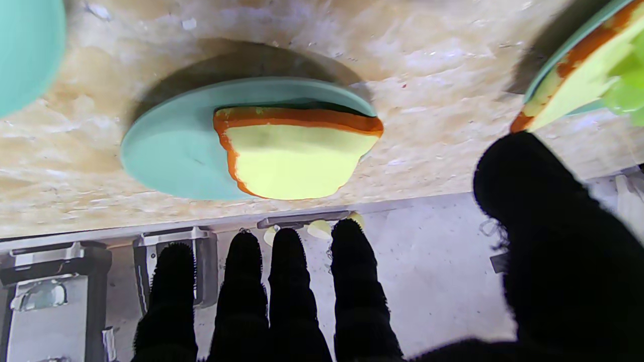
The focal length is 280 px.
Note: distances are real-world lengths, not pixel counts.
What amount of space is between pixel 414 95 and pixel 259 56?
0.395ft

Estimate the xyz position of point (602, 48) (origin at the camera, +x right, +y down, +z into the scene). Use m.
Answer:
(0.151, -0.068, 0.138)

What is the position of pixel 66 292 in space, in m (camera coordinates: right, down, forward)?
(-0.290, 0.136, 0.323)

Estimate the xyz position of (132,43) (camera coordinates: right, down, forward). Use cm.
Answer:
(-8.1, -6.2, 12.4)

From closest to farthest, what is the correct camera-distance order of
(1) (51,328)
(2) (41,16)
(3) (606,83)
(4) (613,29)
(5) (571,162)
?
(2) (41,16) < (4) (613,29) < (3) (606,83) < (1) (51,328) < (5) (571,162)

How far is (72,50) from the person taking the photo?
121 mm

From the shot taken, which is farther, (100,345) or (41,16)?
(100,345)

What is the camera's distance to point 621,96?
0.557 feet

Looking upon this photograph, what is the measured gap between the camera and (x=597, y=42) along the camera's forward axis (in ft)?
0.452

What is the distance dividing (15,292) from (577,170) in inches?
39.58

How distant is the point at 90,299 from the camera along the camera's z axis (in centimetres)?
33.1

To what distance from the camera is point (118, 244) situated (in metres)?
0.367

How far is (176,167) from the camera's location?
215mm

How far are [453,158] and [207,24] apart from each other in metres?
0.349

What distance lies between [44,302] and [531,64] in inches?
20.77

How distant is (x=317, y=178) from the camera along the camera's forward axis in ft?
0.834

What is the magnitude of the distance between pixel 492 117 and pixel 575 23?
0.113 meters

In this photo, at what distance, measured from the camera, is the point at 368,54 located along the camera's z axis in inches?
6.15

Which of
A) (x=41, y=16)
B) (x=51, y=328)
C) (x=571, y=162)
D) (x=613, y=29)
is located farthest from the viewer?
(x=571, y=162)

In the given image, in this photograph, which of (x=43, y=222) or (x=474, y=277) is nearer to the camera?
(x=43, y=222)

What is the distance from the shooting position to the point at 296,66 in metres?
0.156

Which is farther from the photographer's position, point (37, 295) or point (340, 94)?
point (37, 295)

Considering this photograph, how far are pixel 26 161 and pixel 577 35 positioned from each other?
1.170 ft
